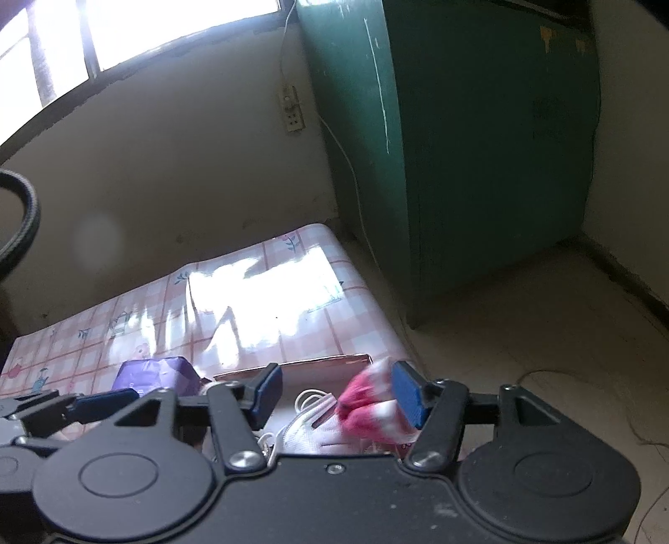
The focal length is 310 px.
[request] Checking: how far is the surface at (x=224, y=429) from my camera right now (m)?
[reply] 0.067 m
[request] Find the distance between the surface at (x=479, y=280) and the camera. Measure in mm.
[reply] 954 mm
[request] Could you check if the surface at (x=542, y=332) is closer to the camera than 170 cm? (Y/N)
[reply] Y
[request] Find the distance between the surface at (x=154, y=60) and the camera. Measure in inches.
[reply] 26.1 in
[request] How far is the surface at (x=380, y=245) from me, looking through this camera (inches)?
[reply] 35.0 in
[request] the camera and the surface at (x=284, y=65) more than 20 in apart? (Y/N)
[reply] Y
